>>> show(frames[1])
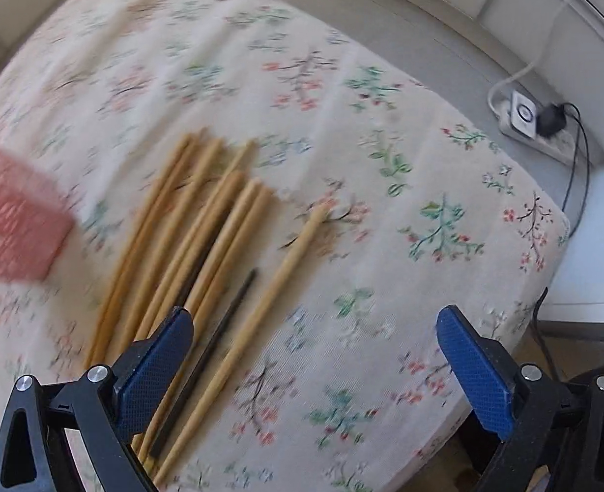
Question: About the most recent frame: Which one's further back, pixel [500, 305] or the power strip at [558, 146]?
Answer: the power strip at [558, 146]

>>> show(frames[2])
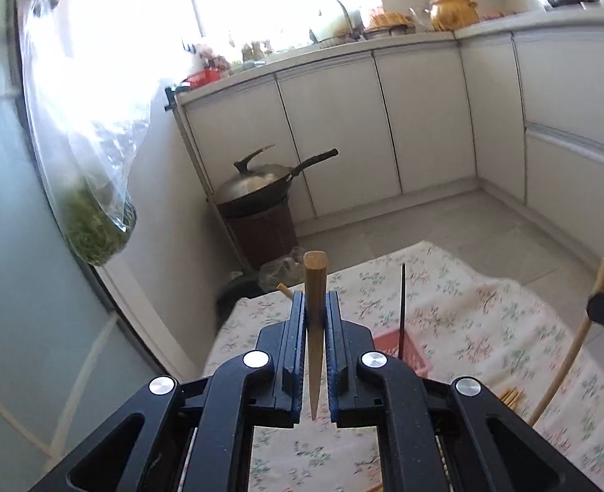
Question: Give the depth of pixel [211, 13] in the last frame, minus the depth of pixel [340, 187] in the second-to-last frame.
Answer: 1.220 metres

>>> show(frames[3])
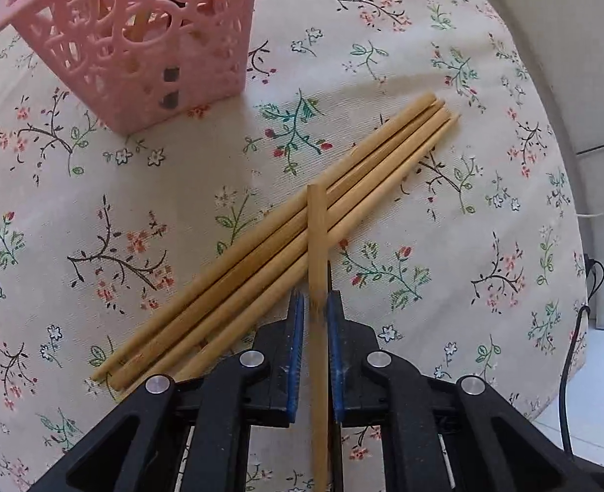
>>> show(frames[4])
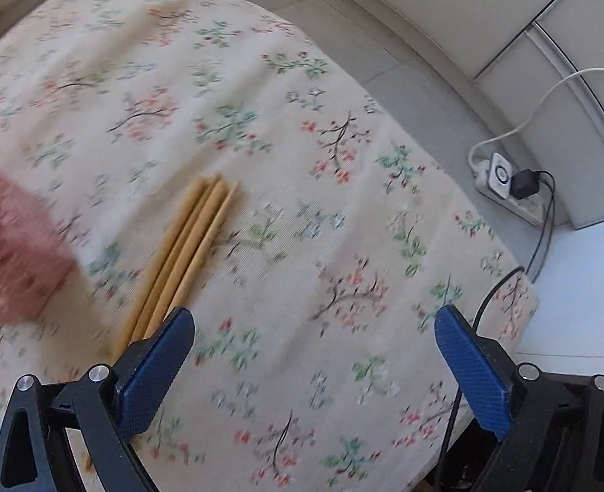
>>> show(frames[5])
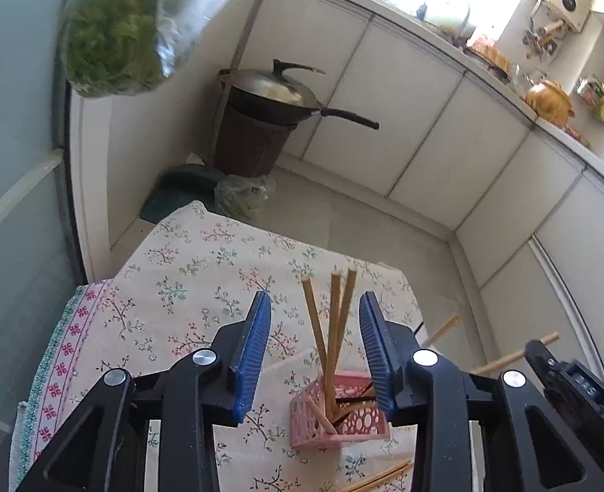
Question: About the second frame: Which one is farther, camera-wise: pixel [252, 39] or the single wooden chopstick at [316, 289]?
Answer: pixel [252, 39]

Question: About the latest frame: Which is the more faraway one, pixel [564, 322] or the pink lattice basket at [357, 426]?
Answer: pixel [564, 322]

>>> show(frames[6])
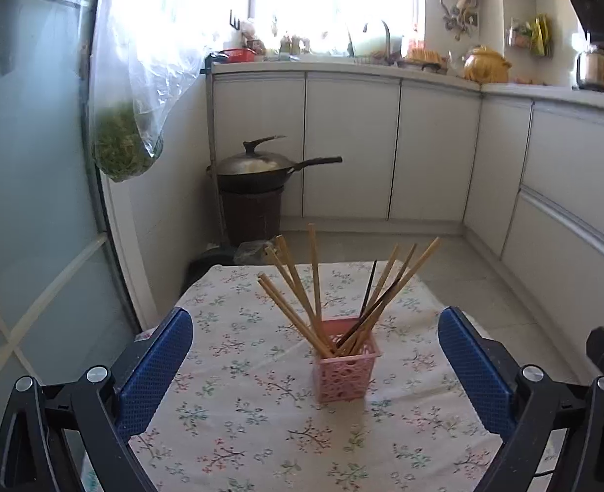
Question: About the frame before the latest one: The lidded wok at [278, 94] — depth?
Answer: 0.783 metres

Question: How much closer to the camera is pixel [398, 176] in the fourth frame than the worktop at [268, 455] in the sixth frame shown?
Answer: 0.092 metres

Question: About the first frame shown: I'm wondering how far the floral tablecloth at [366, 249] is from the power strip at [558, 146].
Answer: 0.568 metres

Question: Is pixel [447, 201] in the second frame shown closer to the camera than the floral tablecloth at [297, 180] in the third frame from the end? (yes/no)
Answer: no

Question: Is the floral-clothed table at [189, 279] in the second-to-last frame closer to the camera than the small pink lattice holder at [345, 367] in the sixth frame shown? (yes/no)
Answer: no

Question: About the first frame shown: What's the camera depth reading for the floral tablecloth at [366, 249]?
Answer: 0.172 metres

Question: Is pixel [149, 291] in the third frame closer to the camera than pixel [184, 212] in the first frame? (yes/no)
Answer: yes

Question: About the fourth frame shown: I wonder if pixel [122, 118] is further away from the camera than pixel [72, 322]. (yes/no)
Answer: yes

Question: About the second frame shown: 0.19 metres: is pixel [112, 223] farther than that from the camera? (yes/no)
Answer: yes

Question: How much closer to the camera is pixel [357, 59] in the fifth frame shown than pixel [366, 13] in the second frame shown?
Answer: 0.435 metres

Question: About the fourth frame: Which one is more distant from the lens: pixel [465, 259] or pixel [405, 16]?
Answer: pixel [405, 16]

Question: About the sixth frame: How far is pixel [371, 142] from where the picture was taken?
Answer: 1.230 metres

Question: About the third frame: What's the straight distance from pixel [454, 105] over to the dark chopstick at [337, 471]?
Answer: 0.232 metres

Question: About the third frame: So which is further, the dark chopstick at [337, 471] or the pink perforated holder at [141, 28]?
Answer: the dark chopstick

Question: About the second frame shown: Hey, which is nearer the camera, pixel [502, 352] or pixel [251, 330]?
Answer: pixel [502, 352]

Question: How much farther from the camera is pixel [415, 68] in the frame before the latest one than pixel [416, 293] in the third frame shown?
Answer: 0.753 metres

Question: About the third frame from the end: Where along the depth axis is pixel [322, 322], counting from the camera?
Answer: 0.189 metres

